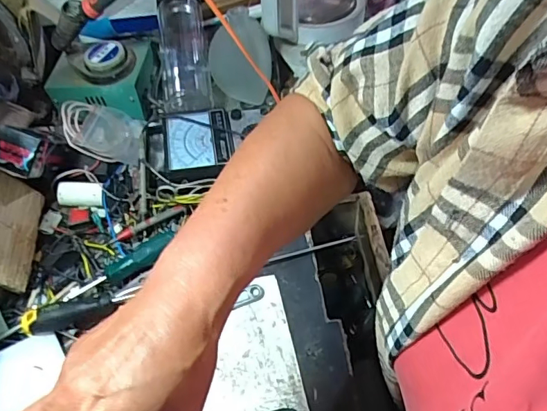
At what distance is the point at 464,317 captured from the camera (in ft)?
0.891

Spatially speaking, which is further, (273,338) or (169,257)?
(273,338)

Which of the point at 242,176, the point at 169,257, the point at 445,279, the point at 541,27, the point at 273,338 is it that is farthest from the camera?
the point at 273,338

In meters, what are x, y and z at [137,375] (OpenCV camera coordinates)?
(-0.074, 0.092, 0.263)

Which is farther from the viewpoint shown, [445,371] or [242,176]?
[242,176]

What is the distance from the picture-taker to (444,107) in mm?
284

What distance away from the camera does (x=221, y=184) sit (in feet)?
1.102

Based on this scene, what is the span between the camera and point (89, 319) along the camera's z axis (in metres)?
0.543

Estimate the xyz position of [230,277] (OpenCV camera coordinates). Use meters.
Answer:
(-0.026, 0.043, 0.295)

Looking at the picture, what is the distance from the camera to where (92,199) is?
621mm

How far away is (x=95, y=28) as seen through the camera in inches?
27.79

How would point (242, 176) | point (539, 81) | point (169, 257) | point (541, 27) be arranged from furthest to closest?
point (242, 176), point (169, 257), point (541, 27), point (539, 81)

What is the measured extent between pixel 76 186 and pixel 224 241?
39.0 centimetres

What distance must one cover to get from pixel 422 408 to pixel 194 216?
18.6cm

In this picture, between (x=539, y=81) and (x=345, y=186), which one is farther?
(x=345, y=186)

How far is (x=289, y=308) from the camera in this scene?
558 millimetres

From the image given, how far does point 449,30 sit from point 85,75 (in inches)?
20.87

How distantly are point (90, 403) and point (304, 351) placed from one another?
30.9 cm

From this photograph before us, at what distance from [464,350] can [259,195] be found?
15.1 centimetres

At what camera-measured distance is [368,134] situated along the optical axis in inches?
13.45

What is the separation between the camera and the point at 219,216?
12.42 inches

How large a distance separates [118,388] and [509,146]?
0.225 m

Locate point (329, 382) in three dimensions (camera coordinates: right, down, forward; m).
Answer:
(0.057, 0.183, 0.511)
